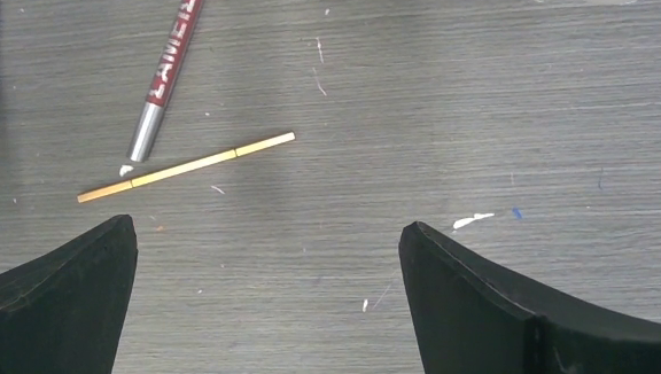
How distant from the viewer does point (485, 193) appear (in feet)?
1.094

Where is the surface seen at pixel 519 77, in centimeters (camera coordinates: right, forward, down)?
(12.0, 32.9, -7.0)

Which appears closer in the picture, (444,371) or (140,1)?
(444,371)

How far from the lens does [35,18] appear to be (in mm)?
314

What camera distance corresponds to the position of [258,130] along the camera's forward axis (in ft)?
1.067

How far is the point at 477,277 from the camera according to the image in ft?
0.333

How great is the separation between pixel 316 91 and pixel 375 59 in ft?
0.143

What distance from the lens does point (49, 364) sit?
89mm

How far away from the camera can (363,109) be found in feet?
1.073

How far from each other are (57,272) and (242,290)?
244 millimetres

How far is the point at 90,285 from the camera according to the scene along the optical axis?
10.8 centimetres

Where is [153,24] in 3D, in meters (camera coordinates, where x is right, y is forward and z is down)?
(-0.119, 0.318, -0.109)

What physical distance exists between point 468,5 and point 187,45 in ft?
0.602

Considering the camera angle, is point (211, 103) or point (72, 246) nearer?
point (72, 246)

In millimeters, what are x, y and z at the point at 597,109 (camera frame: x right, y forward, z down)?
(168, 332, -50)

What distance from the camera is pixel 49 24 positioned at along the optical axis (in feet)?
1.034

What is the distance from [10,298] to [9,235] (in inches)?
11.68

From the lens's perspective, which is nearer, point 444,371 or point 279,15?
point 444,371

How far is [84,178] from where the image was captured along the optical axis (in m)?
0.323

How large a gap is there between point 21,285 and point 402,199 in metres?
0.266

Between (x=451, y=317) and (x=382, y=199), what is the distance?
22.1cm
